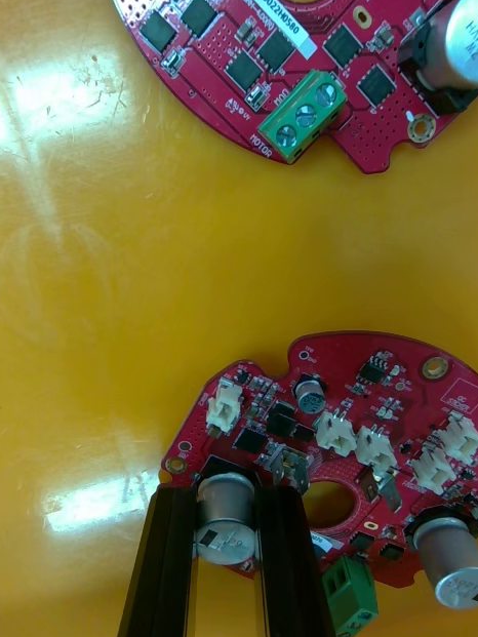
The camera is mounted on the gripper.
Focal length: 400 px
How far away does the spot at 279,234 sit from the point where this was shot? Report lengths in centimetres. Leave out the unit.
9.8
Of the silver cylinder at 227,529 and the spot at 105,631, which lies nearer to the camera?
silver cylinder at 227,529
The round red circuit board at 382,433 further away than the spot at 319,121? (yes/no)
yes
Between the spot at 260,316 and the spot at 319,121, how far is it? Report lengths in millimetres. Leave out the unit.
48
